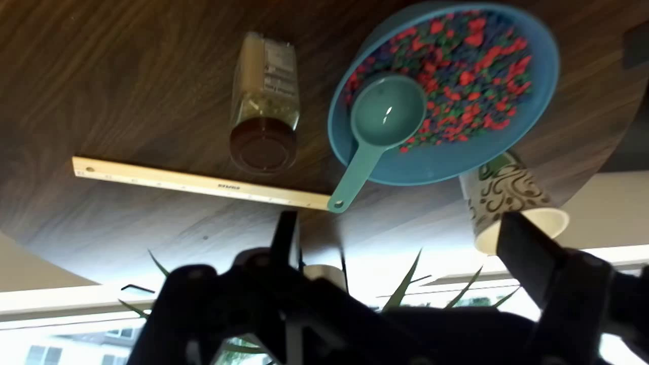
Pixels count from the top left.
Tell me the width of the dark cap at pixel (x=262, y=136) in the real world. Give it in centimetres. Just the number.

4.1

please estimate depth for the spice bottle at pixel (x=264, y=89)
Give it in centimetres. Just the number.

23.4

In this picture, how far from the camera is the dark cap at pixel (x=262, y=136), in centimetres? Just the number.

22.2

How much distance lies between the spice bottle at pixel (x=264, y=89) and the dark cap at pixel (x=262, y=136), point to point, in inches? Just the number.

1.3

